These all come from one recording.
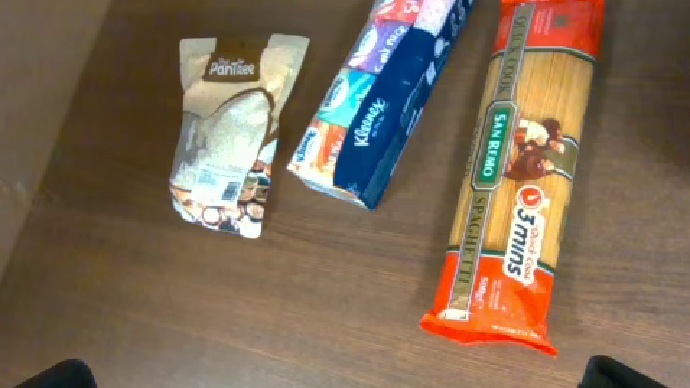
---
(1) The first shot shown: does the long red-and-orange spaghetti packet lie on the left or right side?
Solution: Right
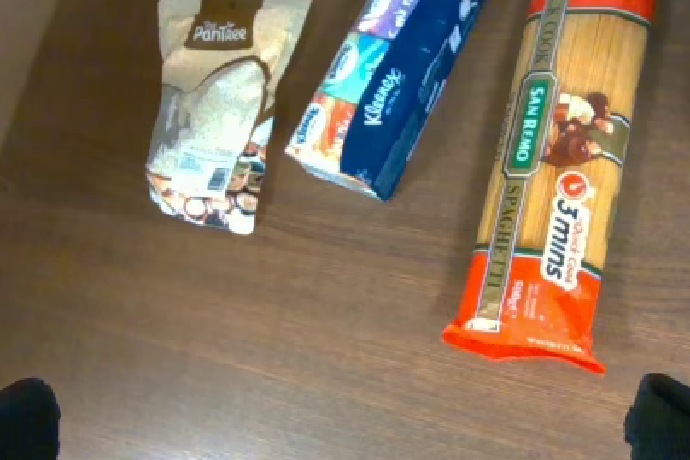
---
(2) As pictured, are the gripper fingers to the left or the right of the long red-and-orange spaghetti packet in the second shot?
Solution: Left
